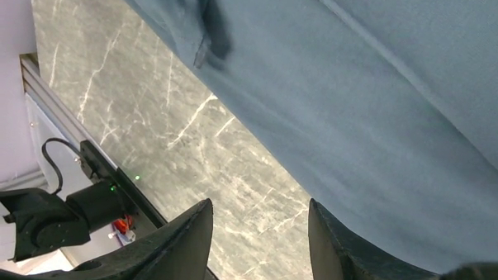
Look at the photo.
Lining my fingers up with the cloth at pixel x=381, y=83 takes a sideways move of 72 millimeters to the right.
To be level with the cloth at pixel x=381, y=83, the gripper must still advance 85 millimeters.
